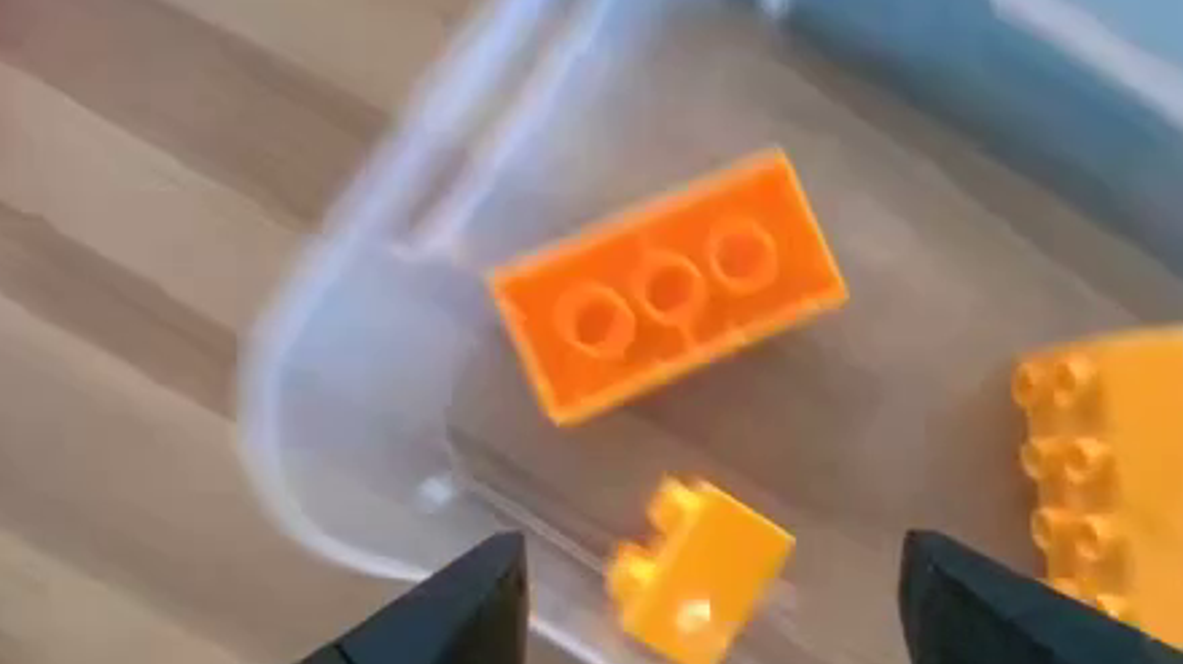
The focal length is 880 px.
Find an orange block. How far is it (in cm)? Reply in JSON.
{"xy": [697, 272], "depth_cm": 17.4}
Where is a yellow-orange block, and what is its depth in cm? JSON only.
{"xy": [1103, 391], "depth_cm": 17.4}
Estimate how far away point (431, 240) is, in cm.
19.7
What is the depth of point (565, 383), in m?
0.174
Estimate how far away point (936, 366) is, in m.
0.207
